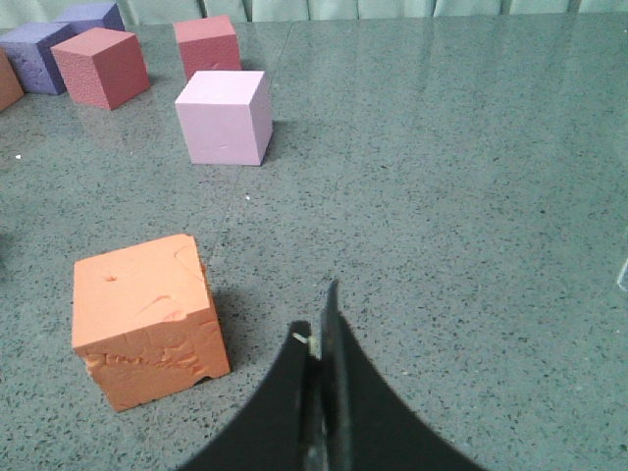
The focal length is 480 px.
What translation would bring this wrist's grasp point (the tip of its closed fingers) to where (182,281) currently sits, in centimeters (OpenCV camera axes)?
(-6.9, -0.3, 13.1)

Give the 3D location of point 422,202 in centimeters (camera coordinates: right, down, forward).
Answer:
(8.7, -1.7, 37.5)

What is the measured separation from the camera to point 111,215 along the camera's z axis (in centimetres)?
38.4

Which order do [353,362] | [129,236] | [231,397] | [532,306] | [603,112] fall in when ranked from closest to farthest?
[353,362] → [231,397] → [532,306] → [129,236] → [603,112]

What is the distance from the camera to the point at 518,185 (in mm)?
383

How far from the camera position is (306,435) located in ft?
0.252

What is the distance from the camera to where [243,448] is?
6.6 centimetres

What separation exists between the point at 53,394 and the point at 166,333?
91 mm

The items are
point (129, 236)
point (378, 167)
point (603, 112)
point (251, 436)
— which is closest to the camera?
point (251, 436)

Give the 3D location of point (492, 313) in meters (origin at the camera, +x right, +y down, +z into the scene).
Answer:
(0.110, 0.054, 0.294)

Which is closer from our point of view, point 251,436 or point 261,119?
point 251,436

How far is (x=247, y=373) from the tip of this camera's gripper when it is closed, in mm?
169

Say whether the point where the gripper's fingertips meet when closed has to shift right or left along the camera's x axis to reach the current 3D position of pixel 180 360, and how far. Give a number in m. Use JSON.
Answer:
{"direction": "left", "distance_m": 0.071}

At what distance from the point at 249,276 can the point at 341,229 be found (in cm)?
7.8

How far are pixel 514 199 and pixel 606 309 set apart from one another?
4.26 inches

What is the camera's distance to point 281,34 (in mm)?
653

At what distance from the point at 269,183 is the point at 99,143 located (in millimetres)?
185

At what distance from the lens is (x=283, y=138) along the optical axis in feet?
1.499

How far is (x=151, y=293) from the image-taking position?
242 millimetres

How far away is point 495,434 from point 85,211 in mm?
330

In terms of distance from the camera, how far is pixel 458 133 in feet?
1.464

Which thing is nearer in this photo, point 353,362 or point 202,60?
point 353,362

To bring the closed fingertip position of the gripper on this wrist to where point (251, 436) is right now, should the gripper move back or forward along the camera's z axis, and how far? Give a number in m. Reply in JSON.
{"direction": "back", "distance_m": 0.047}

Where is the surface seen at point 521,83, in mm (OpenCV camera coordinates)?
(221, -147, 512)

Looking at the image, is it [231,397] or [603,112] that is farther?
[603,112]

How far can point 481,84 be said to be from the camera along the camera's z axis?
51.5 centimetres

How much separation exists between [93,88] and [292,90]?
207mm
